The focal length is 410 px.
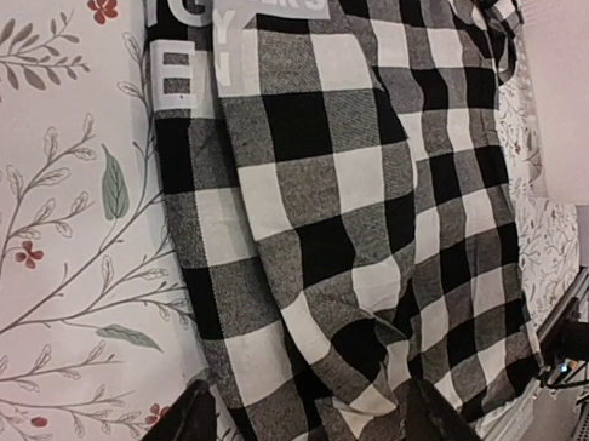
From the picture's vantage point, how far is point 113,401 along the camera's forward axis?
178 millimetres

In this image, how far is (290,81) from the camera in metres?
0.21

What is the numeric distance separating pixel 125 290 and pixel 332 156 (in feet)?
0.43

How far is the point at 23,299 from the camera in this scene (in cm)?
15.5

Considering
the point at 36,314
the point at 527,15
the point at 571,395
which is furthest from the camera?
the point at 571,395

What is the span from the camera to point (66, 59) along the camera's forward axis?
16.5cm

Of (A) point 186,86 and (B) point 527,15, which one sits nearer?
(A) point 186,86

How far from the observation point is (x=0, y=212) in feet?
0.49

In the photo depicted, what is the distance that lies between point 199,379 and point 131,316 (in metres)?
0.05

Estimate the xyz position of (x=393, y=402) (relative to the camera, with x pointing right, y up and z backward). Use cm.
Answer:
(6.4, -12.2, -25.2)

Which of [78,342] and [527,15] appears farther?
[527,15]

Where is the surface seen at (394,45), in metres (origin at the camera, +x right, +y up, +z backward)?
(0.079, 0.138, -0.299)

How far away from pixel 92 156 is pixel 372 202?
0.16 m

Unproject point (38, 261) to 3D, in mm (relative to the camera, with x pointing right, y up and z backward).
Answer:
(-114, -20, -160)

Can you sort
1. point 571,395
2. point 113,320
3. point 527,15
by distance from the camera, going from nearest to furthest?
point 113,320 → point 527,15 → point 571,395

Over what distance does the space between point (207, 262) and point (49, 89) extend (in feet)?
0.36

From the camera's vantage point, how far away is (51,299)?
16.3cm

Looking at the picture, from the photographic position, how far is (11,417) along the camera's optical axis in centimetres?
14.7

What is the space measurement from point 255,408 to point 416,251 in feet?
0.56

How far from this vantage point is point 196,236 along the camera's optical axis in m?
0.19

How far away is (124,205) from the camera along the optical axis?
0.606ft

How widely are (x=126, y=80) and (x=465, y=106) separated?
0.991ft

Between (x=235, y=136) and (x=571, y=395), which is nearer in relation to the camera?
(x=235, y=136)
